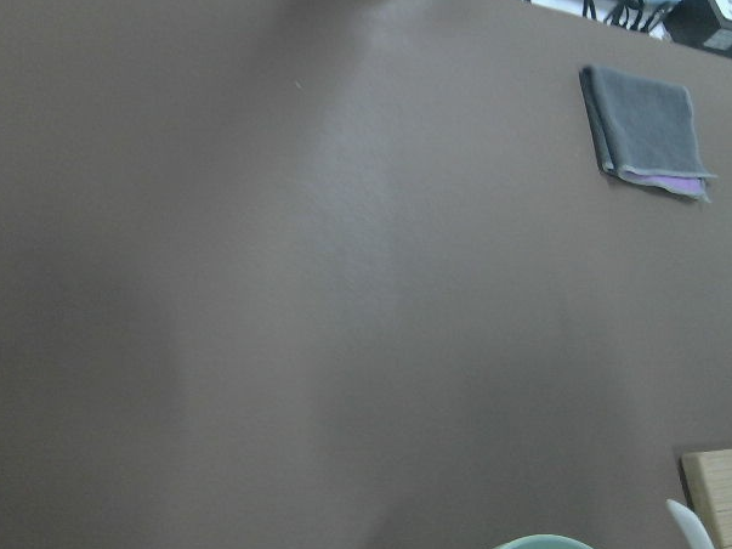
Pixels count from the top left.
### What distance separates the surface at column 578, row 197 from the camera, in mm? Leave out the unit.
484

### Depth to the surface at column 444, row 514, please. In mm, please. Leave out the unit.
339

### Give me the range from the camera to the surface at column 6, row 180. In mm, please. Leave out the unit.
326

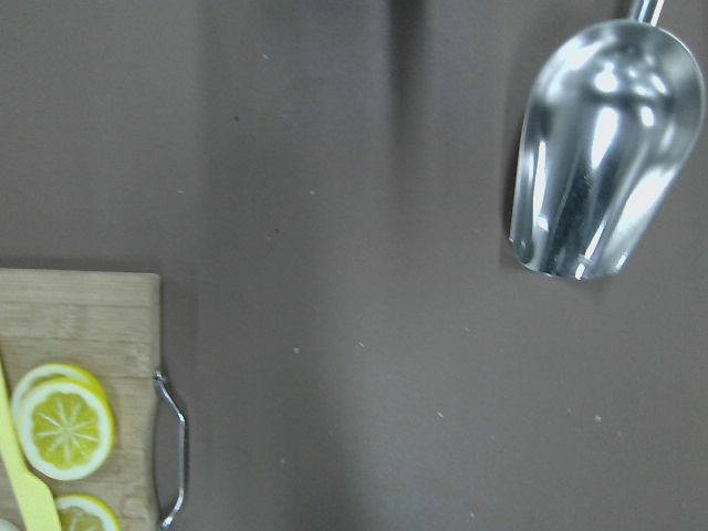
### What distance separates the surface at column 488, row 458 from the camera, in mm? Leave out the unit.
335

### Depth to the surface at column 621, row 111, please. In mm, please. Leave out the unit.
298

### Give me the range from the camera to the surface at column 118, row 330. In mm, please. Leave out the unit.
324

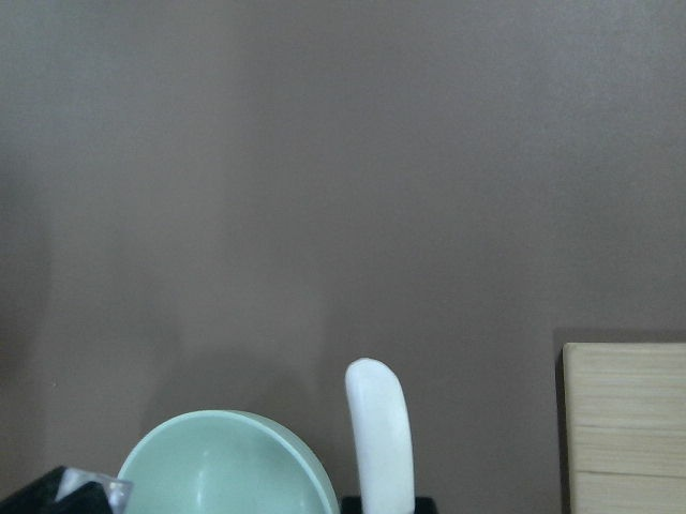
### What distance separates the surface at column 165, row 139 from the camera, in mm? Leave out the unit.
353

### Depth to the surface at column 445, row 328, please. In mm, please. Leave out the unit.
292

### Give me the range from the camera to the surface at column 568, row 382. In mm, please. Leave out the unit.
259

